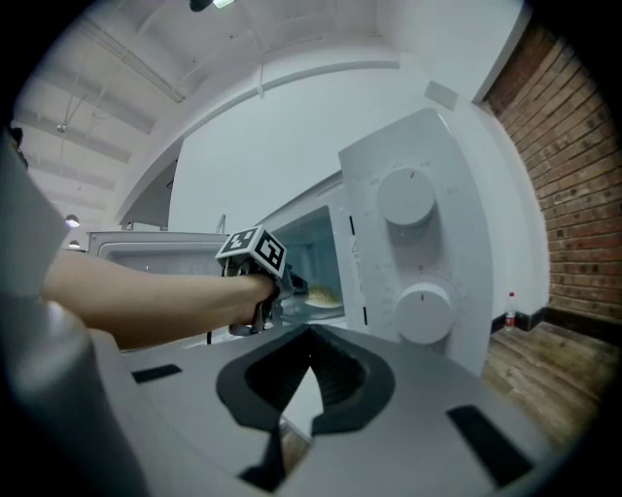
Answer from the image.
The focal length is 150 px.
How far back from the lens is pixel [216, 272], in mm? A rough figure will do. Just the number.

306

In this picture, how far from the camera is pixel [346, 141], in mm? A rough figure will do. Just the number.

696

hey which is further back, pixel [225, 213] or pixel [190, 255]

pixel [225, 213]

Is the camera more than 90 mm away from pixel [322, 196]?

yes

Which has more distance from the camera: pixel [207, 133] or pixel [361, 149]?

pixel [207, 133]

